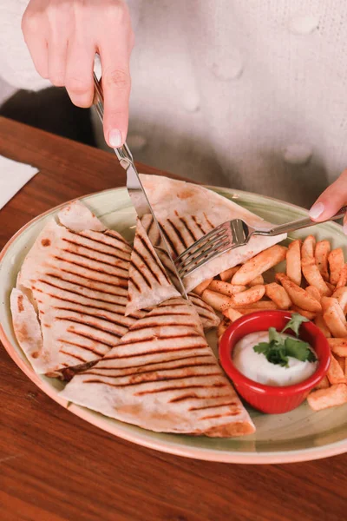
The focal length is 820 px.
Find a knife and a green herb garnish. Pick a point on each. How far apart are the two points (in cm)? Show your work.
Knife: pixel (140, 198), depth: about 63.8 cm
Green herb garnish: pixel (286, 345), depth: about 53.1 cm
Offset across the image: about 14.3 cm
Depth offset = 63.8 - 53.1 = 10.7 cm
Straight-line distance = sqrt(offset across the image^2 + depth offset^2) = sqrt(14.3^2 + 10.7^2) = 17.9 cm
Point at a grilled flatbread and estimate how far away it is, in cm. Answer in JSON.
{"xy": [164, 379], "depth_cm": 54.0}
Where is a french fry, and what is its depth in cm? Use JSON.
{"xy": [259, 265], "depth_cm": 63.5}
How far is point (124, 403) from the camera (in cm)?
52.5
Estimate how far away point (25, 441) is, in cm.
52.4
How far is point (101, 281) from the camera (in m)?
0.63
